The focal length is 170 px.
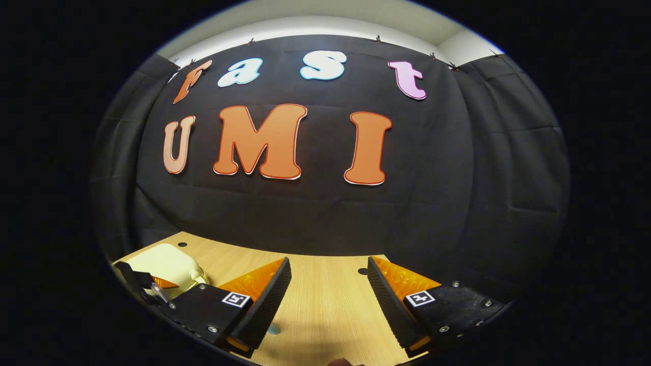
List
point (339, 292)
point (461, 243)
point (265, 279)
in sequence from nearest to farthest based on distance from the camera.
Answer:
1. point (265, 279)
2. point (339, 292)
3. point (461, 243)

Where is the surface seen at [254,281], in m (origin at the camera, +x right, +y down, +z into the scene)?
(-0.054, 0.078, 0.092)

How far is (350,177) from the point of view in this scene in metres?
0.563

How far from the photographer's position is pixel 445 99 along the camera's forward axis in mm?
510

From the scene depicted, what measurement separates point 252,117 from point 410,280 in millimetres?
646

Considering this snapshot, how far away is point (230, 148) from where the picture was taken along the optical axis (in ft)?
1.673

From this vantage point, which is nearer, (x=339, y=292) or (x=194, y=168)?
(x=339, y=292)

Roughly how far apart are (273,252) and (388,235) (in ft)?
1.653

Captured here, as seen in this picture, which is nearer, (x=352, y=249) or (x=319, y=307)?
(x=319, y=307)

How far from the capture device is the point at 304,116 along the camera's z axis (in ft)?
1.667

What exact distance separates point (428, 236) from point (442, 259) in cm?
25.7

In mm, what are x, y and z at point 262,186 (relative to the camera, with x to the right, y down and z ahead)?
(-233, -6, 548)

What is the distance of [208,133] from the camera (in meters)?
0.494

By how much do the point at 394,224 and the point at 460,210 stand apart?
1.252 ft

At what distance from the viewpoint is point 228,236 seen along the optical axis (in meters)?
0.591

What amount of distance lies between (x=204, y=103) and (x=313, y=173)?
2.061 feet

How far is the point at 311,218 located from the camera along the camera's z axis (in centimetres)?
59.3

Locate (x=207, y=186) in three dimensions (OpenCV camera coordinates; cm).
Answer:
(-48.4, -0.5, 53.0)

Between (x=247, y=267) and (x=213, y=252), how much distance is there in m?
0.190

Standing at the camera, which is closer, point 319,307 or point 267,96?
point 319,307

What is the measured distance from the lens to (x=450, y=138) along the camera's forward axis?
0.547m

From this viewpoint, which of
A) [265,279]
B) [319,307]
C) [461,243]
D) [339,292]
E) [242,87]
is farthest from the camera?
[461,243]

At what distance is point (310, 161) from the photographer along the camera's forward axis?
54.1cm
